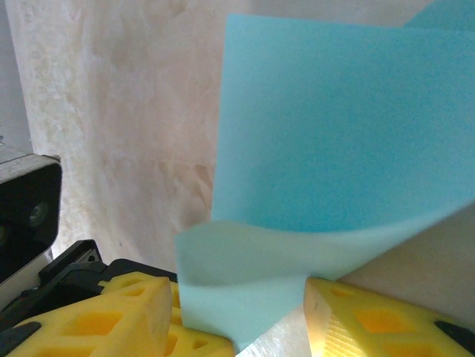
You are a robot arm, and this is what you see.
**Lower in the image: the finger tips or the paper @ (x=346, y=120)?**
The finger tips.

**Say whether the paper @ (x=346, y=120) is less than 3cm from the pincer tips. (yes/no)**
No.

